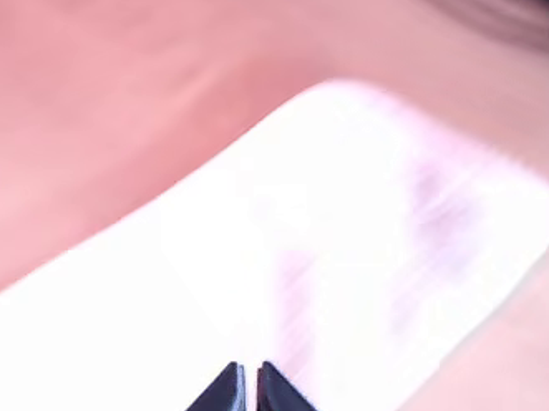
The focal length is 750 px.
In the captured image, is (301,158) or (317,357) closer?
(317,357)

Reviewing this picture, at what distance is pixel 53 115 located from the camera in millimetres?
380

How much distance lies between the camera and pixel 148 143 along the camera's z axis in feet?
1.201

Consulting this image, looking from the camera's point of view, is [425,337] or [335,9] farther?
[335,9]

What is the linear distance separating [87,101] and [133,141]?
0.039 metres

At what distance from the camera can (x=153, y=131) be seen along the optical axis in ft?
1.218

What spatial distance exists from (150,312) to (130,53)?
0.160 m

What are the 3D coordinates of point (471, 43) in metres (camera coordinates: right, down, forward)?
(0.102, -0.083, 0.397)

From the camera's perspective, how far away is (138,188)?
1.149ft

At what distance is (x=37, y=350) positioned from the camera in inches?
11.78

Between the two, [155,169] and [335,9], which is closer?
[155,169]

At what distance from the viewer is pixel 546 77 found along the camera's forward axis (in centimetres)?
38.1

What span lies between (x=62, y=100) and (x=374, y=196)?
16.9cm

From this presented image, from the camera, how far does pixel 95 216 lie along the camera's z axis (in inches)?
13.48

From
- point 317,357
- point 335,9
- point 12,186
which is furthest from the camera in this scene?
point 335,9

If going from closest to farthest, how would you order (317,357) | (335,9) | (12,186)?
(317,357), (12,186), (335,9)

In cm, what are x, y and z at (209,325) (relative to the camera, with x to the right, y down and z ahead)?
(-2.7, 5.0, 30.7)

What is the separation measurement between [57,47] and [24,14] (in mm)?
37

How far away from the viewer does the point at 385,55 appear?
39.5cm

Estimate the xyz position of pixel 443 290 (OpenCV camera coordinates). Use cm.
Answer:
(7.0, 3.5, 31.3)

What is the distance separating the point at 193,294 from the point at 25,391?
0.253ft

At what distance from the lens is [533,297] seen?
12.17 inches
